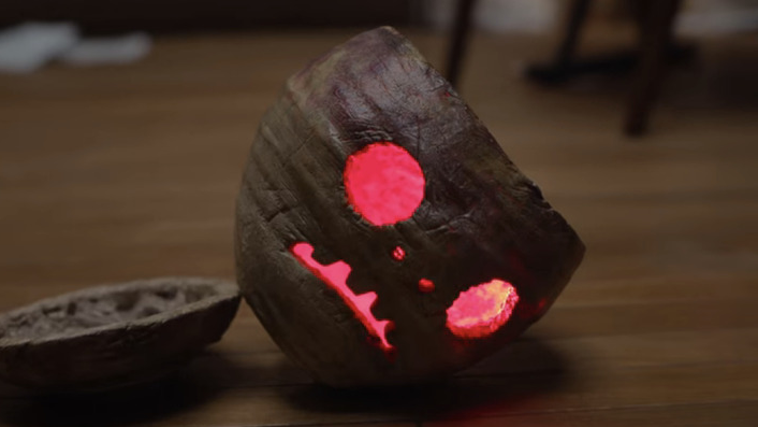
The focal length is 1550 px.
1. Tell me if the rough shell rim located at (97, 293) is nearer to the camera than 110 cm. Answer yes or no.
Yes.
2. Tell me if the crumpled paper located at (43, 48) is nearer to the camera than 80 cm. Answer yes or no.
No.
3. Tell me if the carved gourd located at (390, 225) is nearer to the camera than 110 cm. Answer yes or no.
Yes.
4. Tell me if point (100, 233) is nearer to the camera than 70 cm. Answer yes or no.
No.
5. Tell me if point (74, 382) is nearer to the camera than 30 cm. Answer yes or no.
No.
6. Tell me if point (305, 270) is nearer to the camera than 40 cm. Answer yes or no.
No.
